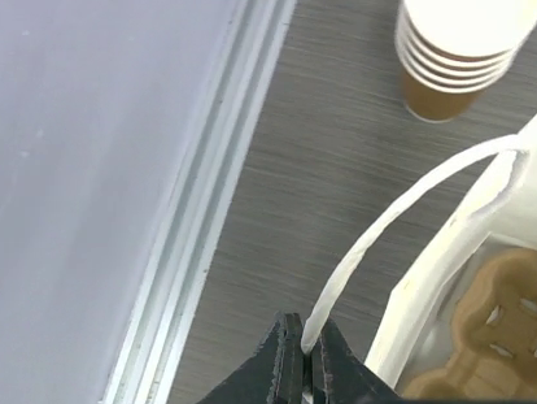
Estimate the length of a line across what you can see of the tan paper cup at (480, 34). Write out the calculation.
Actual size ≈ 9.2 cm
Endpoints: (394, 34), (529, 34)
Size in the image = 529 - 394 = 135 px
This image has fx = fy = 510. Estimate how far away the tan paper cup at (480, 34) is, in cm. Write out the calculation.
Depth = focal length * actual size / size in the image = 510 * 9.2 / 135 = 34.8 cm
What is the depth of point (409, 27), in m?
0.34
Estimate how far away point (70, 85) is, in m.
0.32
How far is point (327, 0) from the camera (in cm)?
48.4
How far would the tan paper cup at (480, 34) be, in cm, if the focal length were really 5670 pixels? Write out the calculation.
Depth = focal length * actual size / size in the image = 5670 * 9.2 / 135 = 386.4 cm
